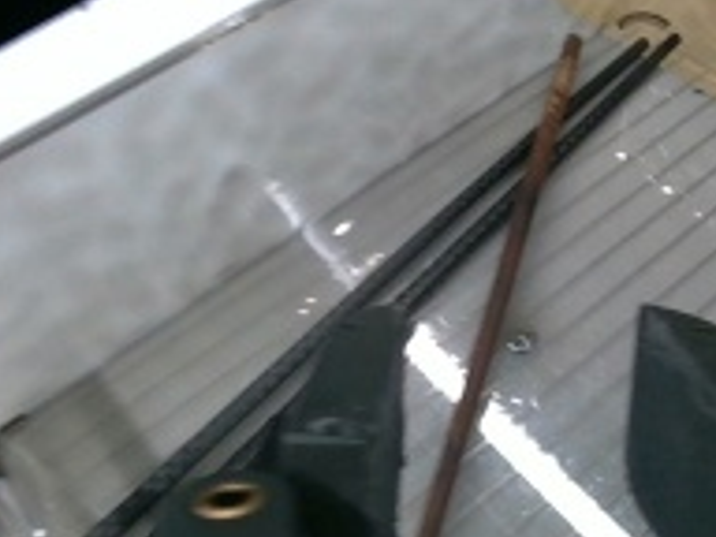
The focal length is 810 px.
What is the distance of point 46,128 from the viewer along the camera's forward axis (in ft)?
0.602

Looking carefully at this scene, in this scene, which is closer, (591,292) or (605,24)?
(591,292)

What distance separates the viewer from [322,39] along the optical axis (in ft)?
0.696

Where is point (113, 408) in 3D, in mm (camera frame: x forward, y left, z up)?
(224, 65, -38)

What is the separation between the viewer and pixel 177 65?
0.192 metres

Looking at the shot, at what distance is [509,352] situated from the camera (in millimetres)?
213

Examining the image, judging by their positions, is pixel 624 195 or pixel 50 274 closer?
pixel 50 274

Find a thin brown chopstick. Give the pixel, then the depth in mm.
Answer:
(494, 307), 221 mm

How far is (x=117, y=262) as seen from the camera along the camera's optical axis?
216 mm

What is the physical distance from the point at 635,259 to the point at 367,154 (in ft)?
0.278

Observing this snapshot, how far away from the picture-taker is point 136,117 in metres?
0.194

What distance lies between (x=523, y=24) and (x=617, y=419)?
0.424ft

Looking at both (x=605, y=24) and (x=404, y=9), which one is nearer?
(x=404, y=9)

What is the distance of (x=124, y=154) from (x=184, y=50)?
0.092 feet

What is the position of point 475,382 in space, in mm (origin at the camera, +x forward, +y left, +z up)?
(209, -31, -30)

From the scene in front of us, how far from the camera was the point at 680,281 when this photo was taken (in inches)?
8.54

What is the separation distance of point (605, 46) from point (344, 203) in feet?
0.348

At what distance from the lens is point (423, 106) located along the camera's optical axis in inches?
9.80
